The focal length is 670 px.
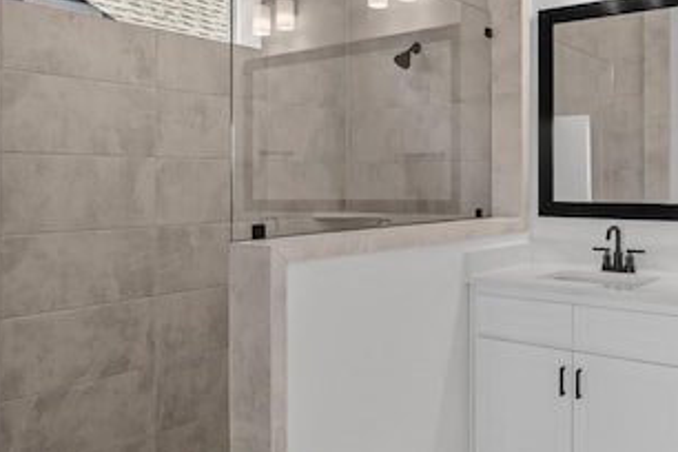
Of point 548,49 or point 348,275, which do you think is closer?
point 348,275

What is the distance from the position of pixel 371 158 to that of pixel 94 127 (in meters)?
1.09

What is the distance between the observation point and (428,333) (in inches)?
100

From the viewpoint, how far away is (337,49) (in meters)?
2.22

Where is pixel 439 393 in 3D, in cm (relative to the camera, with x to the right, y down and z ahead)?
(40, 64, 260)

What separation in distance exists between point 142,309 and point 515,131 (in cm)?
176

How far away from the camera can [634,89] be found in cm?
267

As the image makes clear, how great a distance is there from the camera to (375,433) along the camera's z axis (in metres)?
2.36

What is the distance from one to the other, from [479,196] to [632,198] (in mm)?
690

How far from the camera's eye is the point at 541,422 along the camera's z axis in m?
2.50

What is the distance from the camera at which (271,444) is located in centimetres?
201

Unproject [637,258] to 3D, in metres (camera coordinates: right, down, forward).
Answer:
(1.28, 0.14, 2.71)

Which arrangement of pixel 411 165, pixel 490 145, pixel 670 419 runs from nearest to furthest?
pixel 670 419, pixel 411 165, pixel 490 145

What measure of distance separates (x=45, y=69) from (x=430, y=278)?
158 centimetres

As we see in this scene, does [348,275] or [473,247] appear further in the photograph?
[473,247]

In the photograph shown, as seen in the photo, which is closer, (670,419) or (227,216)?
(670,419)

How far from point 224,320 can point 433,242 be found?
1123 mm

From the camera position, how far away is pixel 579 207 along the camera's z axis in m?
2.88

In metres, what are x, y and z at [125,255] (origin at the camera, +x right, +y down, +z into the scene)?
(-0.81, 0.11, 2.85)

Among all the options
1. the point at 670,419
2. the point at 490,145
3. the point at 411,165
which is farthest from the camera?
the point at 490,145

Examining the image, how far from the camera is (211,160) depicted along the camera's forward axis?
121 inches

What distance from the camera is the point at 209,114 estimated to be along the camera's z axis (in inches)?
121

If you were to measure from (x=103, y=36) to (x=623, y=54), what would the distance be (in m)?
2.12
